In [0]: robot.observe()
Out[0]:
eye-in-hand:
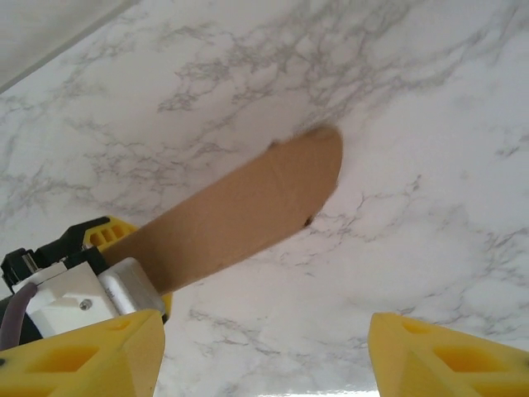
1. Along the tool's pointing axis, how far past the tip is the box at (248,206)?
11.9cm
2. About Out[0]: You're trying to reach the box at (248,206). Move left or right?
left
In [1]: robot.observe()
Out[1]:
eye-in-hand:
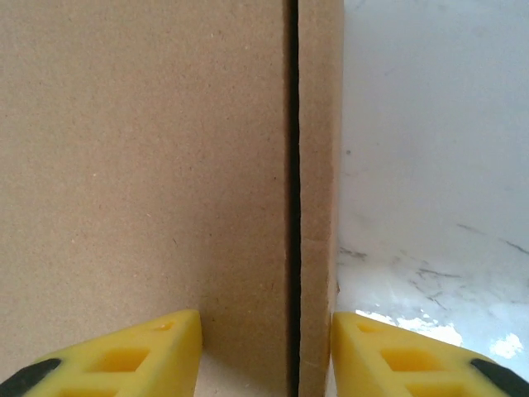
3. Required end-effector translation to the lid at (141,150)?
3.8cm left / 4.5cm up / 2.5cm forward
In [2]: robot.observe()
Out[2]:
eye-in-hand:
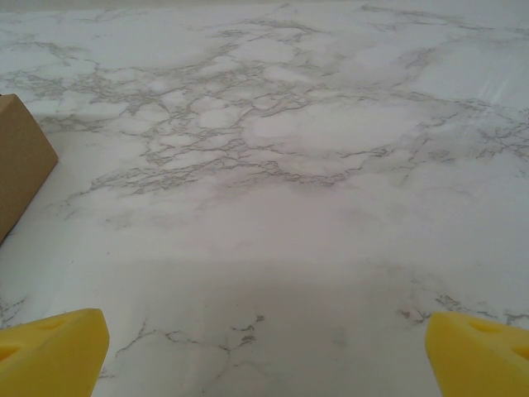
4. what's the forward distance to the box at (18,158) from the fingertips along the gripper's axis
10.7cm
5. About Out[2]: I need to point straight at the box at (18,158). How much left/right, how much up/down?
14.3cm left / 1.7cm up
